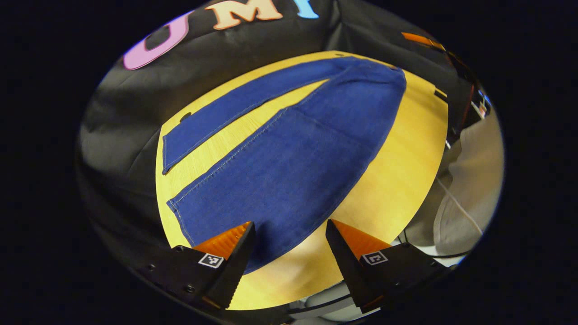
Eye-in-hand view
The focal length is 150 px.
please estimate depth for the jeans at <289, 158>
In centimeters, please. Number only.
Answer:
20.4
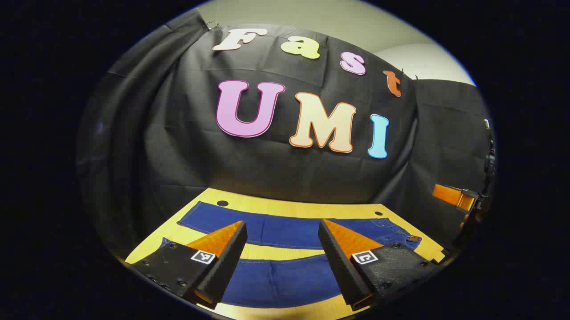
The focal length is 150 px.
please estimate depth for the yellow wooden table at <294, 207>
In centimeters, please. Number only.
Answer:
65.5
